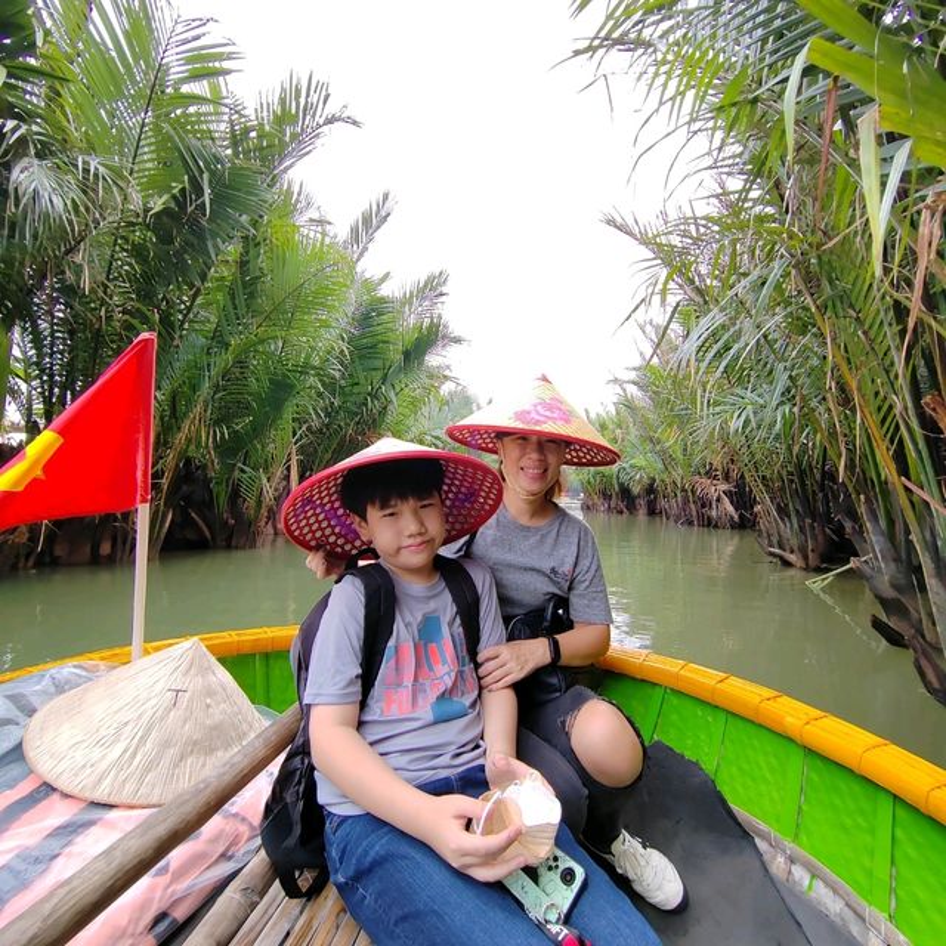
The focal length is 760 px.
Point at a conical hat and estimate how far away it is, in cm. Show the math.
Location: (142, 727)
Endpoints: (30, 763), (246, 698)
Apparent span = sqrt((246 - 30)^2 + (763 - 698)^2) = 226 px
Actual span: about 37.0 cm
Depth = focal length * actual span / apparent span = 760 * 37.0 / 226 = 124.4 cm
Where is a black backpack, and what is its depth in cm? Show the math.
Location: (296, 769)
Endpoints: (272, 863), (438, 556)
Apparent span = sqrt((438 - 272)^2 + (863 - 556)^2) = 349 px
Actual span: about 49.1 cm
Depth = focal length * actual span / apparent span = 760 * 49.1 / 349 = 106.9 cm
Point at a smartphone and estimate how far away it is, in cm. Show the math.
Location: (549, 887)
Endpoints: (516, 899), (584, 869)
Apparent span = sqrt((584 - 516)^2 + (899 - 869)^2) = 74 px
Actual span: about 9.1 cm
Depth = focal length * actual span / apparent span = 760 * 9.1 / 74 = 93.5 cm
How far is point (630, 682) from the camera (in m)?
1.750
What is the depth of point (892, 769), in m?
1.207
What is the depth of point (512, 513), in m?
1.425
